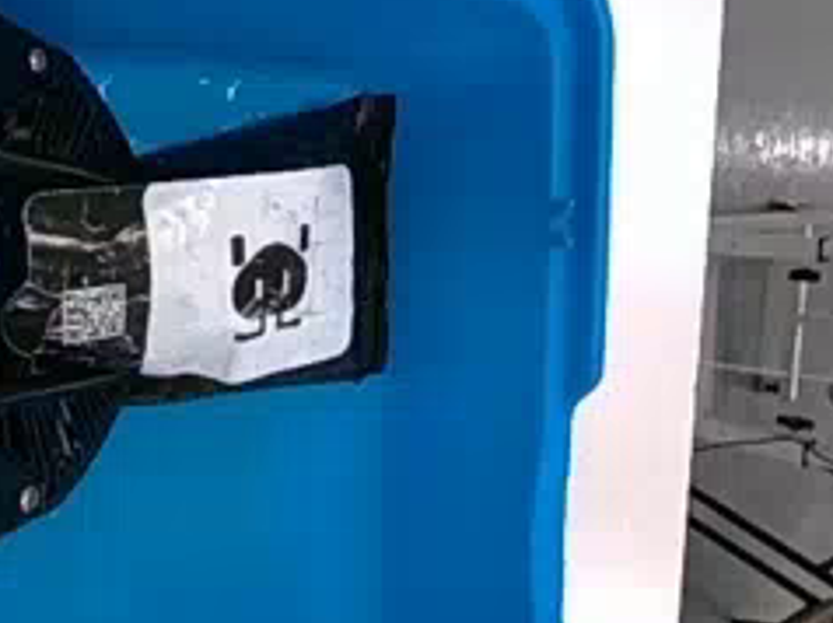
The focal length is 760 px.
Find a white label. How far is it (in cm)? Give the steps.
Position in the image: (250, 236)
Edge pixels: (246, 176), (246, 379)
Span in pixels = 379 − 176 = 203 px
True span ≈ 5.3 cm
Distance = focal length × true span ÷ span in pixels = 760 × 5.3 ÷ 203 = 19.8 cm
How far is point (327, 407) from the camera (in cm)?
25.3
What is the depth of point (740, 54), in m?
1.904
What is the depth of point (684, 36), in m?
0.352
